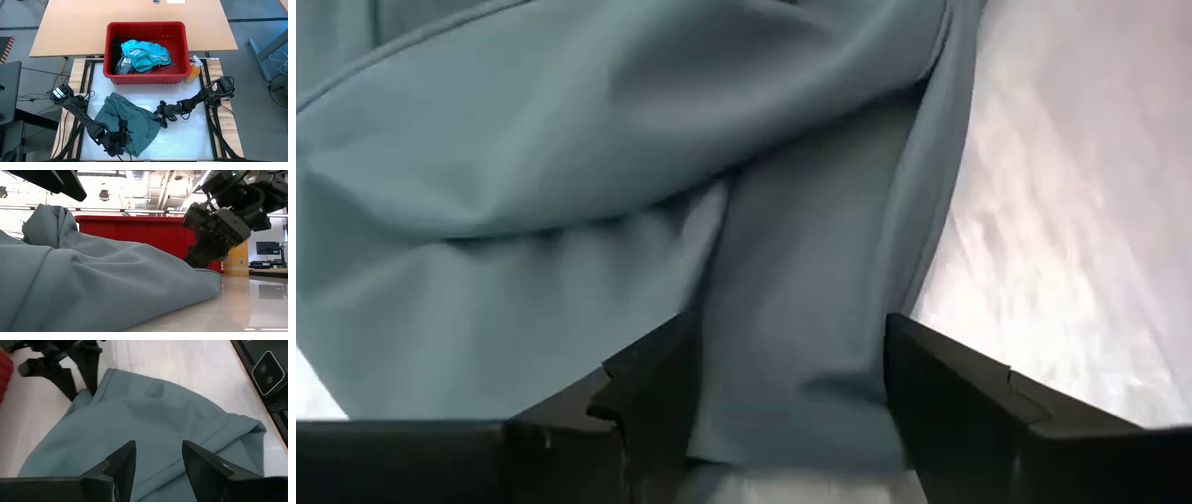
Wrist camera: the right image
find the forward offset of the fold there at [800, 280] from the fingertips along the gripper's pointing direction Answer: 17 mm more.
